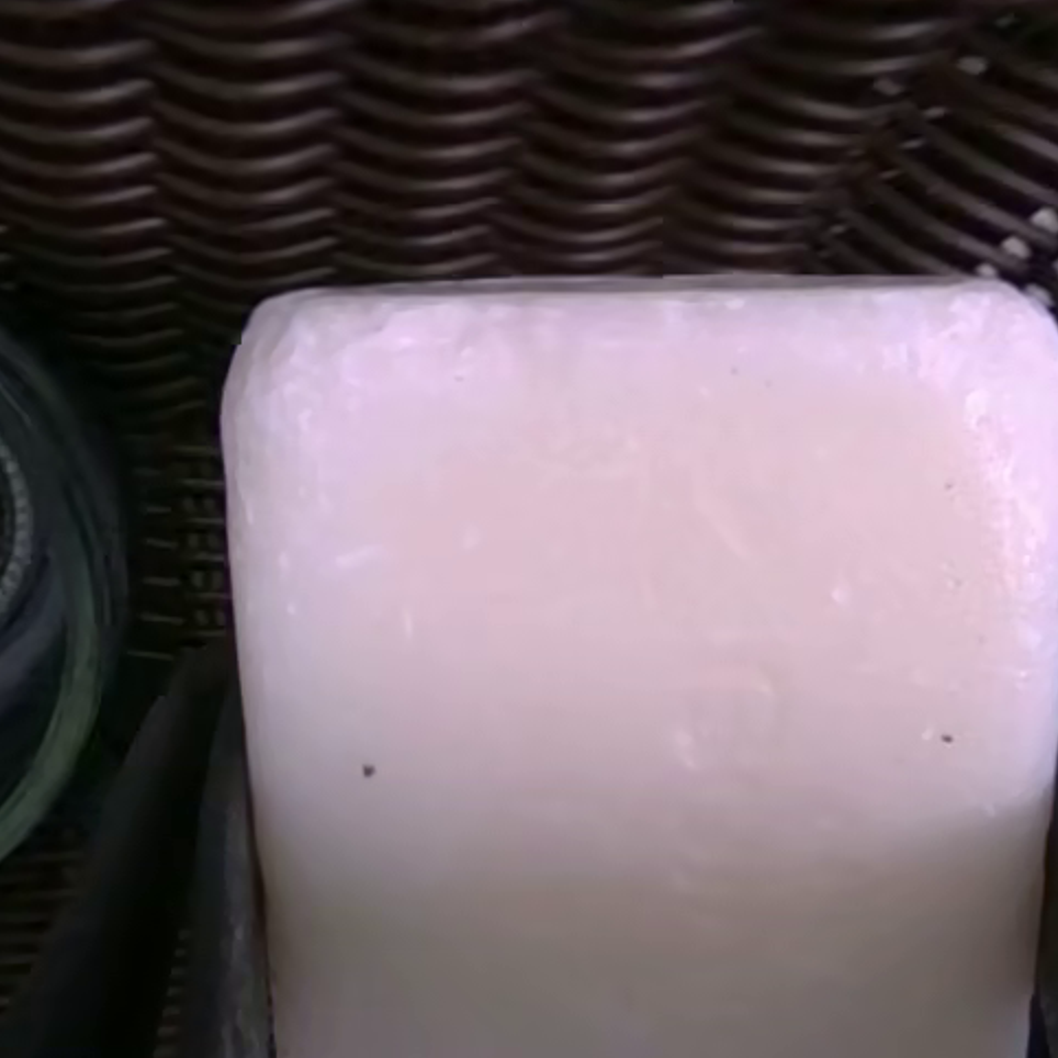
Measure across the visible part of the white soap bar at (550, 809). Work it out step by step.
Actual size ≈ 6.3 cm
Edges: (254, 812), (1049, 805)
Size in the image = √((1049 − 254)² + (812 − 805)²) = 795 px
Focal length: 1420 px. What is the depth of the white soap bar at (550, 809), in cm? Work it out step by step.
Distance from the camera = focal length × actual size / size in the image = 1420 × 6.3 / 795 = 11.3 cm
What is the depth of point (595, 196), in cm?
17.7
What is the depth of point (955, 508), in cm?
10.3
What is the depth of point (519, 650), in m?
0.105
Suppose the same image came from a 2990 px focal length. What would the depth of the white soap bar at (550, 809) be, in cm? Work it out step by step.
Distance from the camera = focal length × actual size / size in the image = 2990 × 6.3 / 795 = 23.7 cm
